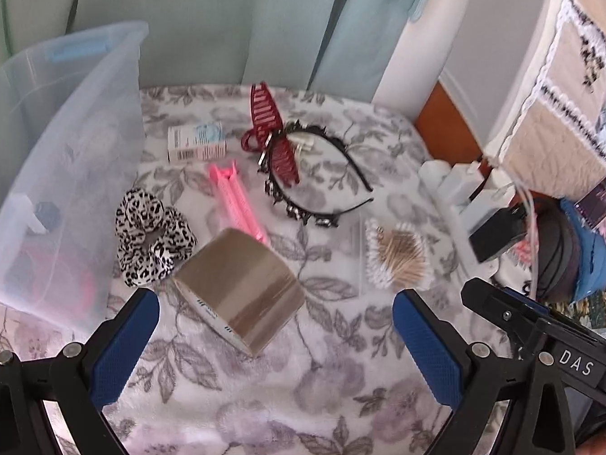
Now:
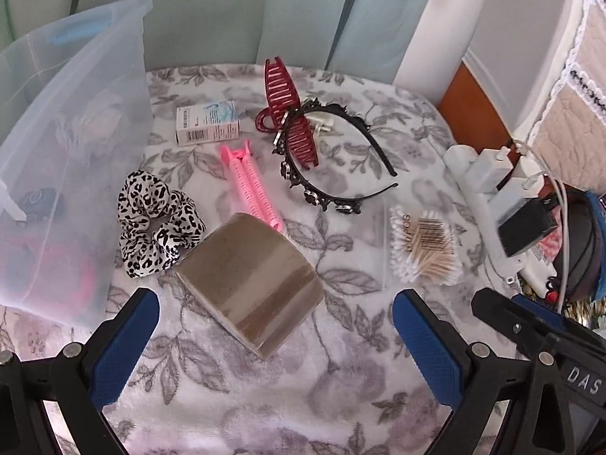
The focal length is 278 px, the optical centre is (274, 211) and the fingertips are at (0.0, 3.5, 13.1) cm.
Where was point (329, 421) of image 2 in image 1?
[315, 415]
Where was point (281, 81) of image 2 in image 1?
[265, 105]
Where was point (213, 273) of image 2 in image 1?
[208, 280]
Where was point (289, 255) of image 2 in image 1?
[274, 264]
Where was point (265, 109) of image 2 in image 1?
[250, 130]
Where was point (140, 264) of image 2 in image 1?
[137, 274]
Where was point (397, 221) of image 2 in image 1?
[372, 233]
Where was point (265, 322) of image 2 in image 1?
[253, 322]
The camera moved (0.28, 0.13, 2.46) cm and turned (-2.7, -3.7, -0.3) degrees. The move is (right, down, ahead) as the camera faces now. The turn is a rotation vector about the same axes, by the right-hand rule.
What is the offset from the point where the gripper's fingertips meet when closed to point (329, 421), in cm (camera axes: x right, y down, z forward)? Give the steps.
Same point in image 1: (315, 415)
Lens distortion: too large to triangulate
Depth ~ 15.8 cm
Right of the camera ~ 4.1 cm
Down from the camera ~ 15.5 cm
From the fingertips = (right, down, depth) - fingertips = (4.1, 15.5, 15.8) - (0.0, 3.5, 13.1) = (4.1, 12.0, 2.7) cm
Would closing now pinch that exact spot? no
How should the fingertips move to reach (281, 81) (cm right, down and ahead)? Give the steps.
Same point in image 1: (265, 105)
Lens distortion: small
Without the rotation = (265, 105) rotated by (2.7, 3.7, 0.3) degrees = (284, 90)
Disparity in y = 90 - 81 = 9 px, too small to triangulate
Depth ~ 27.0 cm
Right of the camera ~ 0.8 cm
Down from the camera ~ -13.7 cm
From the fingertips = (right, down, depth) - fingertips = (0.8, -13.7, 27.0) - (0.0, 3.5, 13.1) = (0.8, -17.2, 13.9) cm
Would closing now pinch that exact spot? no
